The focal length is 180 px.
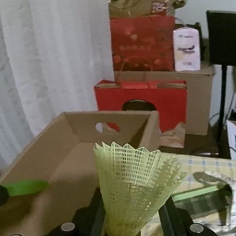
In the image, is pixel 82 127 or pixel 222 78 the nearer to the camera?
pixel 82 127

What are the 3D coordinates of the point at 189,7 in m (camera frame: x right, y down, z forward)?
(0.344, -0.583, 0.755)

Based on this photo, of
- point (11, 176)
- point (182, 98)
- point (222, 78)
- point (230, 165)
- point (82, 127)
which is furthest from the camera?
point (222, 78)

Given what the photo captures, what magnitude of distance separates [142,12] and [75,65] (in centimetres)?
31.7

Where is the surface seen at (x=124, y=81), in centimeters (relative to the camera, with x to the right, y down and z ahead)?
(2.3, -13.2, 64.8)

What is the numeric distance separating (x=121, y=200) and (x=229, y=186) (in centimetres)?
22.6

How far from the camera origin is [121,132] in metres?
0.40

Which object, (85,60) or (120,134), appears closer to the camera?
(120,134)

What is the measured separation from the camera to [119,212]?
0.302ft

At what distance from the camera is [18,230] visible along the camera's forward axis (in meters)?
0.25

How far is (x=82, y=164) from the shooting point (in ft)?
1.28

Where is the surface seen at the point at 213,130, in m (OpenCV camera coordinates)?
(0.583, 0.061, 1.001)

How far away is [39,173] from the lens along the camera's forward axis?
341mm

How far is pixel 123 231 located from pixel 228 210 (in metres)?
0.22

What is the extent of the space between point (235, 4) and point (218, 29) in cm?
34.5

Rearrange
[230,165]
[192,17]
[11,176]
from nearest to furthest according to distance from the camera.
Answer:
[11,176] < [230,165] < [192,17]

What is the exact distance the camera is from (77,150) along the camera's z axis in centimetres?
43.7

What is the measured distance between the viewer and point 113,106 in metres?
0.64

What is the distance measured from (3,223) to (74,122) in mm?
279

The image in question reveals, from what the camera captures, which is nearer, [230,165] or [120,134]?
[230,165]

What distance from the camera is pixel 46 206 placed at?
298 mm

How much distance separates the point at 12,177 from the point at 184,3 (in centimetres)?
83.0

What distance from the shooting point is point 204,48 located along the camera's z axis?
789 millimetres
